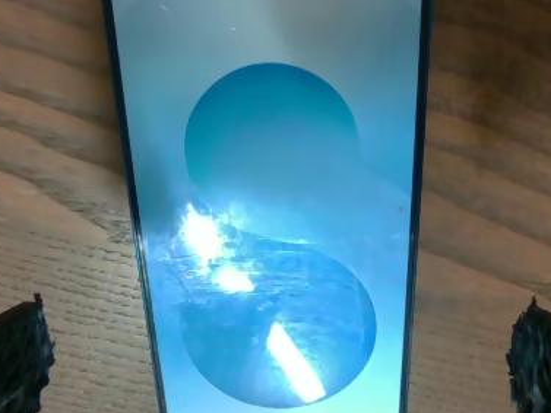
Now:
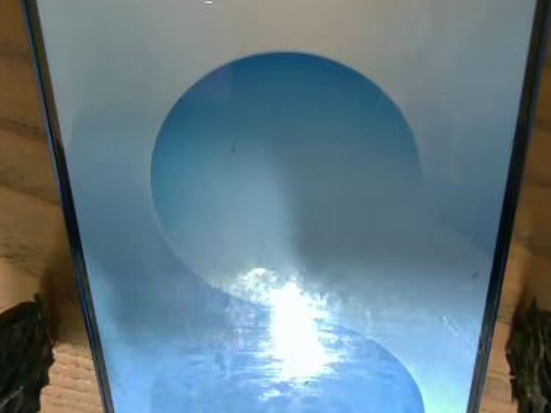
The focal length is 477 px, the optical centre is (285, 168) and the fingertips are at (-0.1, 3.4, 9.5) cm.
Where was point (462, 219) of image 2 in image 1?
[387, 171]
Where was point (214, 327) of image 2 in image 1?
[225, 253]
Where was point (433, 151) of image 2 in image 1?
[365, 125]
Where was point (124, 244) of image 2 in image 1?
[165, 195]
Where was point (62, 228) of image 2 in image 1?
[122, 187]
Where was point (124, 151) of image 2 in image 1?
[167, 128]
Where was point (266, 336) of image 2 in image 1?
[262, 259]
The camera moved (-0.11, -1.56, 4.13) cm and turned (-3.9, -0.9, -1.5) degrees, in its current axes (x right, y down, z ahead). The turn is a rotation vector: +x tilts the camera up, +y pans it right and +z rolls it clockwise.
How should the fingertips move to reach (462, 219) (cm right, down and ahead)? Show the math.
In image 1: (387, 171)
Lens distortion: small
Without the rotation = (387, 171) rotated by (3.9, 0.9, 1.5) degrees = (395, 141)
Parallax in y = 141 − 219 = -78 px
Pixels from centre = 141 − 168 = -27 px
Depth = (focal length × move down − pixels from centre × move ahead) / parallax = (477 × (-1.56) − (-27) × 4.13) / (-78) = (-744.12 − (-111.51)) / (-78) = -632.61 / (-78) = 8.1 cm
Right of the camera = (x − centre x) × depth / focal length = (462 − 285) × 8.1 / 477 = 3.0 cm
Down from the camera = (y − centre y) × depth / focal length = (219 − 168) × 8.1 / 477 = 0.9 cm
Offset = (right, down, depth) − fingertips = (3.0, 0.9, 8.1) − (-0.1, 3.4, 9.5) = (3.1, -2.5, -1.4) cm
Is that point where the fingertips would close? no
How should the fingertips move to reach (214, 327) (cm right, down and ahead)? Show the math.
In image 1: (225, 253)
Lens distortion: small
Without the rotation = (225, 253) rotated by (3.9, 0.9, 1.5) degrees = (231, 218)
Parallax in y = 218 − 327 = -109 px
Pixels from centre = 218 − 168 = 50 px
Depth = (focal length × move down − pixels from centre × move ahead) / parallax = (477 × (-1.56) − 50 × 4.13) / (-109) = (-744.12 − 206.5) / (-109) = -950.62 / (-109) = 8.7 cm
Right of the camera = (x − centre x) × depth / focal length = (214 − 285) × 8.7 / 477 = -1.3 cm
Down from the camera = (y − centre y) × depth / focal length = (327 − 168) × 8.7 / 477 = 2.9 cm
Offset = (right, down, depth) − fingertips = (-1.3, 2.9, 8.7) − (-0.1, 3.4, 9.5) = (-1.2, -0.5, -0.8) cm
Is that point where the fingertips would close? yes
